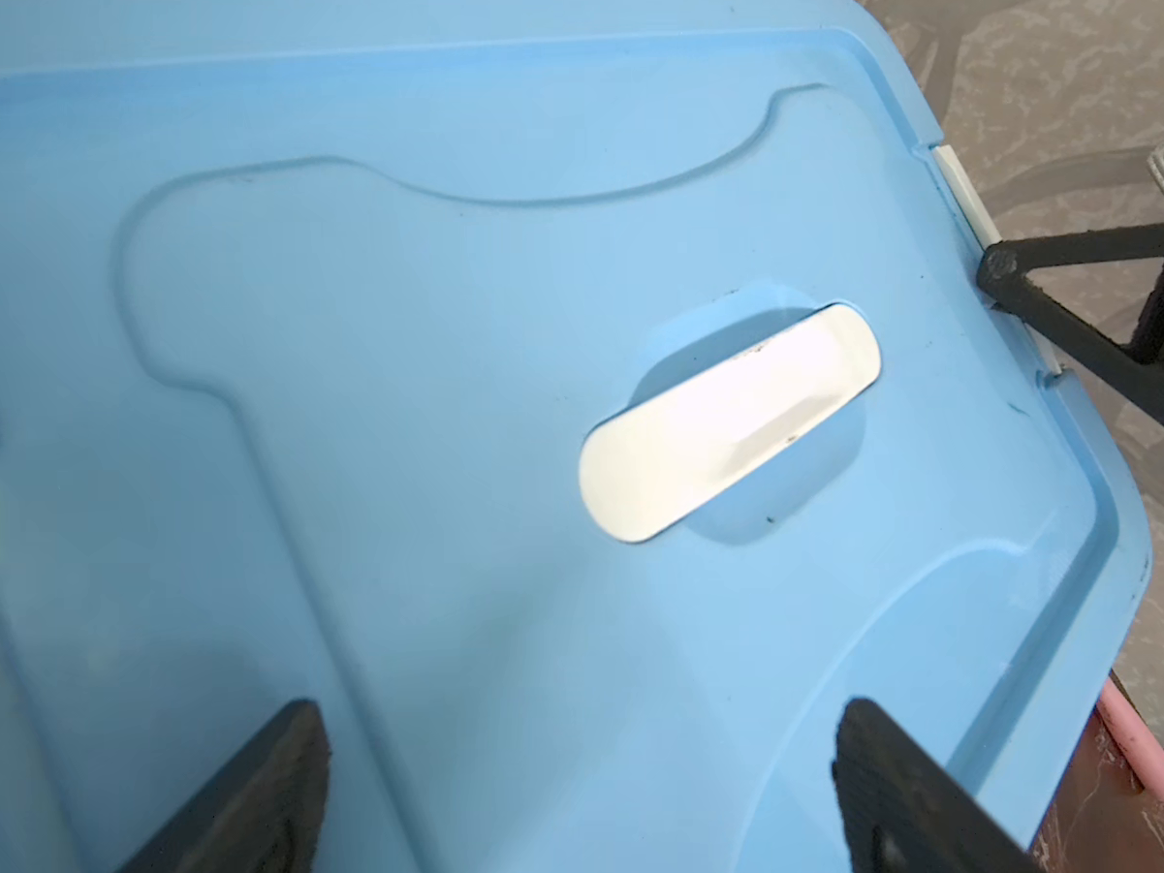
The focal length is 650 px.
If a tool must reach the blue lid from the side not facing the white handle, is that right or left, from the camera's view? left
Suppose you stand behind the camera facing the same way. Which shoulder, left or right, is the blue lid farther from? right
